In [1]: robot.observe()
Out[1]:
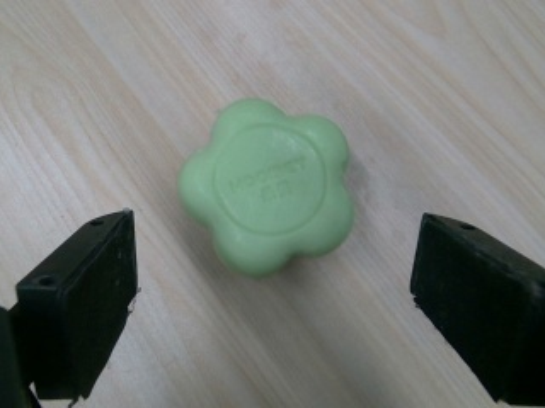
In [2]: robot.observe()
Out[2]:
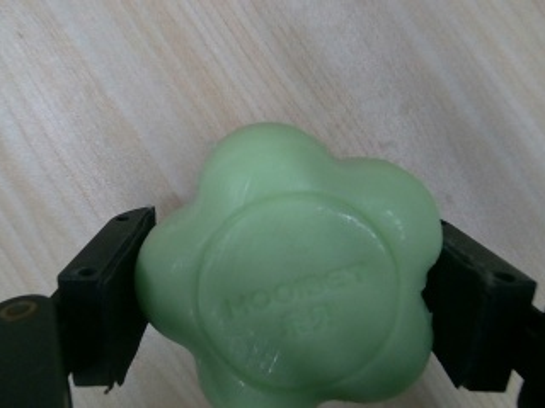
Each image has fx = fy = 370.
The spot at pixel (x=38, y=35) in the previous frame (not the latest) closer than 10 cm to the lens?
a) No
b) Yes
a
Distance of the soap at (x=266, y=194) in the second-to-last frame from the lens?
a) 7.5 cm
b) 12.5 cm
b
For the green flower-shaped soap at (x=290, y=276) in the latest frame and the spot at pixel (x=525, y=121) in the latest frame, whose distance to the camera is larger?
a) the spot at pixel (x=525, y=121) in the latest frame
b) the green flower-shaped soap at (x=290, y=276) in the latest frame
a
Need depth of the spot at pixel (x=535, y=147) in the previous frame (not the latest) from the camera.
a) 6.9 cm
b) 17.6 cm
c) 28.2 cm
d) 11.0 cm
b
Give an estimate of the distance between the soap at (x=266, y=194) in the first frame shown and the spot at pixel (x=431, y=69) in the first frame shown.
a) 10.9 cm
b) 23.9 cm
a
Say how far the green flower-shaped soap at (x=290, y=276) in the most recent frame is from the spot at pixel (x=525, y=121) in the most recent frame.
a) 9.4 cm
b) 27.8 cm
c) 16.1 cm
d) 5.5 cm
a
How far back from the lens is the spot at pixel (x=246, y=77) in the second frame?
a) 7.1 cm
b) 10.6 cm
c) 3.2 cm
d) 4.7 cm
b
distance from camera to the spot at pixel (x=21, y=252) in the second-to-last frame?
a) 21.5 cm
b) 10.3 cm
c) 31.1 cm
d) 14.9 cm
d
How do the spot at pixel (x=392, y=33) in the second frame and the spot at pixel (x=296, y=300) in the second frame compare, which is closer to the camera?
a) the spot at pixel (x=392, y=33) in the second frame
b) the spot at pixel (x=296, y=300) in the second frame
b
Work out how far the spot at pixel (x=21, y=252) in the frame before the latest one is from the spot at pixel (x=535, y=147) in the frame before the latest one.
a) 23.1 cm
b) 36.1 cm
a
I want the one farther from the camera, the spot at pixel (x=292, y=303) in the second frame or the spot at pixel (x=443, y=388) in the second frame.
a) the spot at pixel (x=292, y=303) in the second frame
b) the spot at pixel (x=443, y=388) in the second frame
b
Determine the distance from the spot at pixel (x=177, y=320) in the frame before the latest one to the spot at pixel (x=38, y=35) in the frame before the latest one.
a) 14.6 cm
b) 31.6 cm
a
